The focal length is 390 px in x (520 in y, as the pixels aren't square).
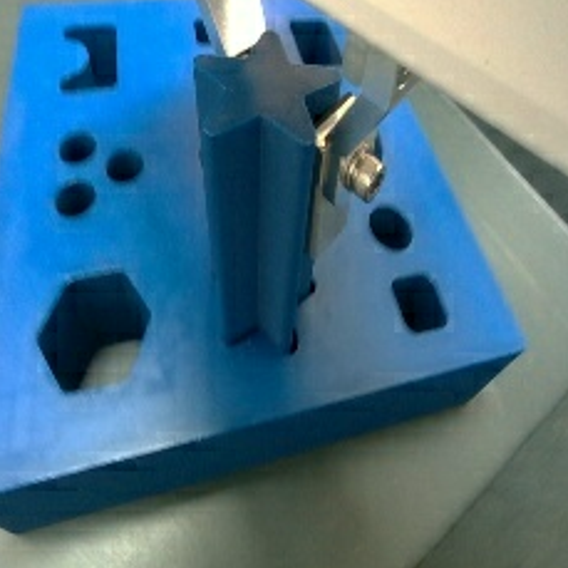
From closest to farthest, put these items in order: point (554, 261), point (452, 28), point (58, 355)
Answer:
1. point (452, 28)
2. point (58, 355)
3. point (554, 261)

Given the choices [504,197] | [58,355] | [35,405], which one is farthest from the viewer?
[504,197]

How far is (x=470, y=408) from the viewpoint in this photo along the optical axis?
21.4 cm

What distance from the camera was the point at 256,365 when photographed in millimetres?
155

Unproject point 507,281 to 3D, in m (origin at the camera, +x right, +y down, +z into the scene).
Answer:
(0.145, -0.001, 0.256)

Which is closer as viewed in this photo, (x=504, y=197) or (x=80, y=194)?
(x=80, y=194)

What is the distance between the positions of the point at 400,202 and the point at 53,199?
6.72 inches

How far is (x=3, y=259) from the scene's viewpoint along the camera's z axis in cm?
15.9

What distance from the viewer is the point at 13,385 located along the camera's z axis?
138 mm

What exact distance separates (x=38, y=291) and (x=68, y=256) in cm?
1.6

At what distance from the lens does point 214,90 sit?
11.3 centimetres

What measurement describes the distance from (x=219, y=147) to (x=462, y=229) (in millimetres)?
149

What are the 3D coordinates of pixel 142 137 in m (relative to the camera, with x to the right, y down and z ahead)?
(-0.074, -0.058, 0.199)

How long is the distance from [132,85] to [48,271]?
0.327ft

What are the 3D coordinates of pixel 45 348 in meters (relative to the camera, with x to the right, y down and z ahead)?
(-0.096, 0.019, 0.151)

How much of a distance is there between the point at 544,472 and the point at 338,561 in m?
0.107

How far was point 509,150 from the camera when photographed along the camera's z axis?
1.000 feet

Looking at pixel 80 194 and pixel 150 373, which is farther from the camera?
pixel 80 194

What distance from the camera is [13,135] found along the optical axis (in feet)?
0.617

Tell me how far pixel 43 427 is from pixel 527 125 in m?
0.155

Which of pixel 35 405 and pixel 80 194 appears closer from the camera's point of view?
pixel 35 405

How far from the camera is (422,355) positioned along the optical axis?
0.167 m

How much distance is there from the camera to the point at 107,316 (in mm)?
184
